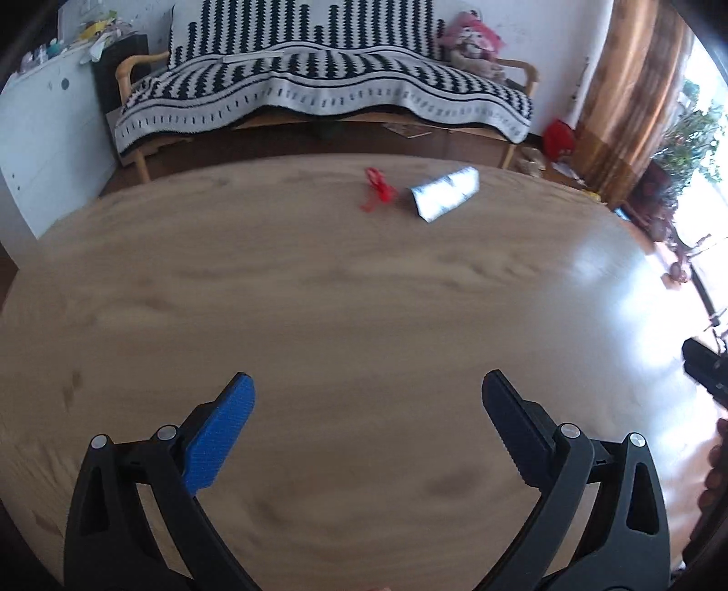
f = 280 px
please estimate depth for the spot at pixel [313, 390]
I need it in centimetres. Number only.
17.3
At what distance from the camera does the spot at pixel [351, 177] appear? I need it in centimetres. Number only.
30.9
Distance, the spot at pixel [137, 192] to the spot at pixel [400, 206]? I need it in centimetres. Number only.
35.2
Could you tell me how far apart the spot at pixel [555, 147] and the spot at pixel [313, 390] really are? I need it in centimetres. Number only.
249.5
Would the spot at pixel [400, 206] be farther from the viewpoint than the spot at pixel [555, 147]? (yes/no)
no
How far back from the lens is the spot at pixel [137, 192]? I need it in centimetres. Number only.
26.8
Determine the distance from the spot at pixel [351, 177] to the spot at pixel [152, 216]. I need it in centimetres. Number only.
24.4
What distance is the spot at pixel [356, 264] from the camera at? I need it in centimetres. Number only.
23.5
